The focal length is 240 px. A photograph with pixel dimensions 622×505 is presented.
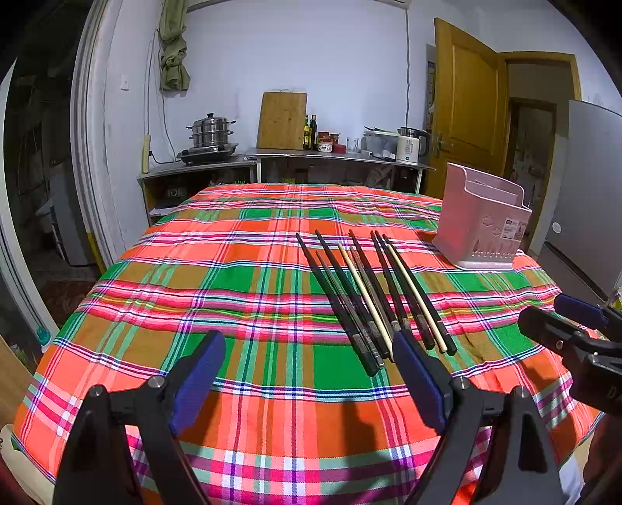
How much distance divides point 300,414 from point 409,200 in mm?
628

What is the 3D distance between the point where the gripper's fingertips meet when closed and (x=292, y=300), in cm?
10.3

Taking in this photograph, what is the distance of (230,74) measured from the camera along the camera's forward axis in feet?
3.961

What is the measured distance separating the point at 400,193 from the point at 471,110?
4.506 ft

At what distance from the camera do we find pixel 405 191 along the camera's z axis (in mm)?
1546

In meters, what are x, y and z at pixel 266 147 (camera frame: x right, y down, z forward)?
(-0.279, -0.832, 1.495)

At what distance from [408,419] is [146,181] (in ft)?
5.113

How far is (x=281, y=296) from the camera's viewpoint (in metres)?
0.237

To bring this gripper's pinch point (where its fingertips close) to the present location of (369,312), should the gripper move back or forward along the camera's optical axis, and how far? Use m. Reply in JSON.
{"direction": "forward", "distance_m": 0.091}

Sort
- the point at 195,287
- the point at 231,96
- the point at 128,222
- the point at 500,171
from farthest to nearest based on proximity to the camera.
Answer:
the point at 500,171 > the point at 231,96 > the point at 128,222 > the point at 195,287

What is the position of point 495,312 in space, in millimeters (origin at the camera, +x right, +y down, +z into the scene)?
(222, 53, 215)

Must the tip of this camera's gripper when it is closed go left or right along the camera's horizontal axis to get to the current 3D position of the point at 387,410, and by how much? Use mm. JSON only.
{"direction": "right", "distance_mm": 55}

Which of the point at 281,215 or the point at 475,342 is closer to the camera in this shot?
the point at 475,342

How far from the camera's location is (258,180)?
1.254 m

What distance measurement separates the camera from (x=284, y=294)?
24.0cm

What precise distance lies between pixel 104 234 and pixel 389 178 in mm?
1869

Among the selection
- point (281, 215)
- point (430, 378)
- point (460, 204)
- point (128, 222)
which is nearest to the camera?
point (430, 378)

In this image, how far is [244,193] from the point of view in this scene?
56.1 centimetres

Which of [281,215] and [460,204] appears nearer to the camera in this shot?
[460,204]

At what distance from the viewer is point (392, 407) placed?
138 mm

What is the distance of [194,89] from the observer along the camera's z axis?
47.85 inches

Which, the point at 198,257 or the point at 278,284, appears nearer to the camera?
the point at 278,284

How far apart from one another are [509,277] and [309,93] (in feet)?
5.486

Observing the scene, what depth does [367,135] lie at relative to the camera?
1.461 metres

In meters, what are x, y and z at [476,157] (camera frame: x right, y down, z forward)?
(1.289, -0.842, 1.348)

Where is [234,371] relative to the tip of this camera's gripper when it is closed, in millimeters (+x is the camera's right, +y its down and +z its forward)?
(-53, 41, 28)
